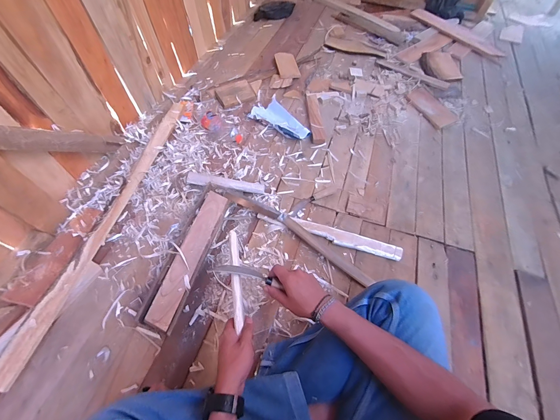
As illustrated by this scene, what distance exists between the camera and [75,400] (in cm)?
57.1

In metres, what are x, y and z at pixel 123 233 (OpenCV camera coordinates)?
(-0.451, 0.067, 0.777)

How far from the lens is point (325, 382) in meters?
0.50

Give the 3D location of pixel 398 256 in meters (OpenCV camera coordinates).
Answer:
(0.348, 0.135, 0.788)

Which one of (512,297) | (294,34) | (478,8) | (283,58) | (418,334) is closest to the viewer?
(418,334)

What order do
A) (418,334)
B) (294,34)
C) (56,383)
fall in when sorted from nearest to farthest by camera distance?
(418,334) < (56,383) < (294,34)

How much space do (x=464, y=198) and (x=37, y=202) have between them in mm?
1284

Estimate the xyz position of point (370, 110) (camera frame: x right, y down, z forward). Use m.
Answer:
(0.390, -0.426, 1.159)

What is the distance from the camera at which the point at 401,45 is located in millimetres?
1452

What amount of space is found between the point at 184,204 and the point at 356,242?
21.36 inches

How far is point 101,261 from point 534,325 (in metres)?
1.18

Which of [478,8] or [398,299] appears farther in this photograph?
[478,8]

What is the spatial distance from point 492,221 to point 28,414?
4.367 ft

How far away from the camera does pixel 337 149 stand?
103.0cm

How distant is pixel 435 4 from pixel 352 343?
1.97 m

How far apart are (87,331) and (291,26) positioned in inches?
66.37

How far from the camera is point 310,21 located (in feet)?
5.16

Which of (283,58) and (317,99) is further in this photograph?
(283,58)

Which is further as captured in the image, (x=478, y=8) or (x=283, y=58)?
(x=478, y=8)

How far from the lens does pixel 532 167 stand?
1.06 metres

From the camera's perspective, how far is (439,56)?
1.37m

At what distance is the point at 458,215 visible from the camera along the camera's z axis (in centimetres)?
90.1

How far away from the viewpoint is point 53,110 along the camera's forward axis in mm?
707
